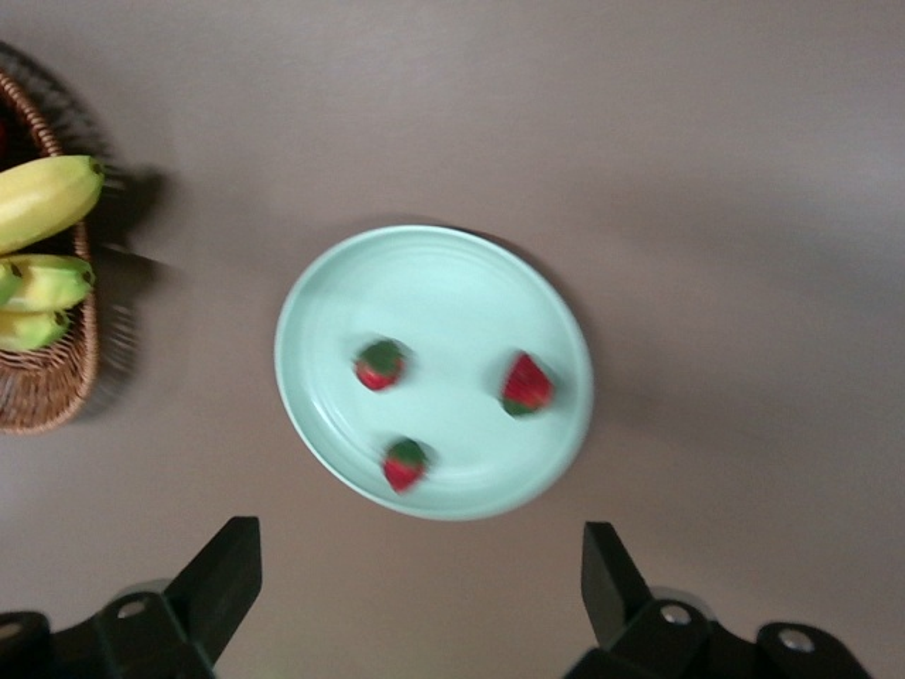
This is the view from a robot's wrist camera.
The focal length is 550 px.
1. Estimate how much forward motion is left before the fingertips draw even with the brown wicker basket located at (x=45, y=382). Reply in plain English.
That'd be 10 inches.
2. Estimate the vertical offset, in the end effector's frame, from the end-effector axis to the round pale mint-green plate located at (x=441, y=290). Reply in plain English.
It's 3 inches up in the gripper's frame.
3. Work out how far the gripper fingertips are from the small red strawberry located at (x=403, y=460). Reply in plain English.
roughly 8 inches
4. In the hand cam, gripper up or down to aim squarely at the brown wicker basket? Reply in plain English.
Direction: up.
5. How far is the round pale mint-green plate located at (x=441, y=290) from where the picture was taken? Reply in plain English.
I'd say 13 inches.
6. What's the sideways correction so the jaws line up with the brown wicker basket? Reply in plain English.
12 inches left, roughly.
